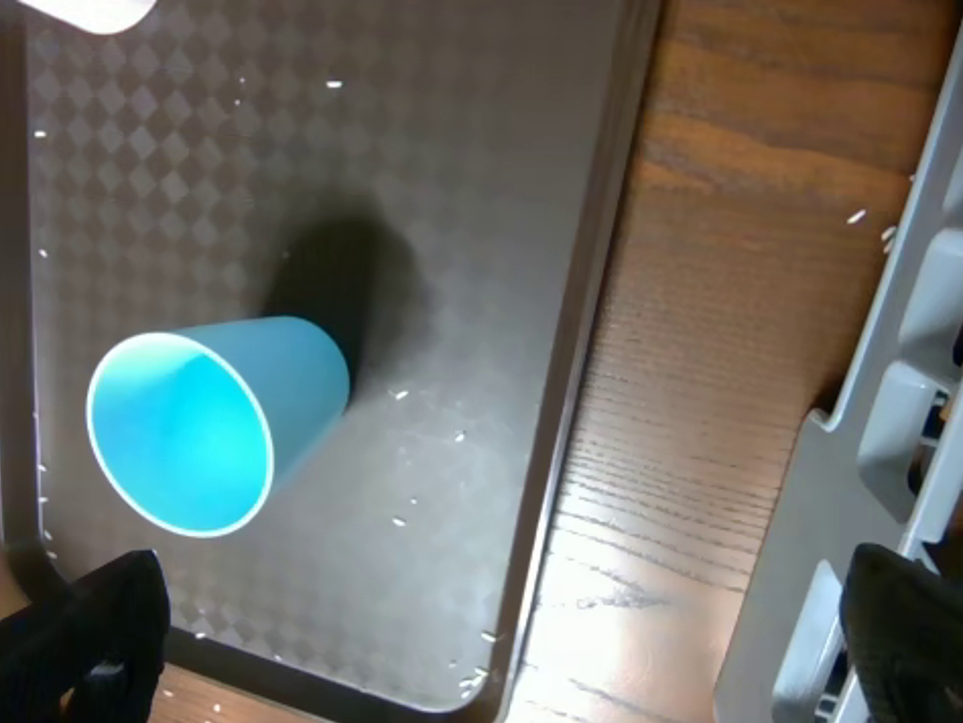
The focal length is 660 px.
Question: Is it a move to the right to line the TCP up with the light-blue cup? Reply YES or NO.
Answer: NO

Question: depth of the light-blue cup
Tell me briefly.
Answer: Approximately 292 millimetres.

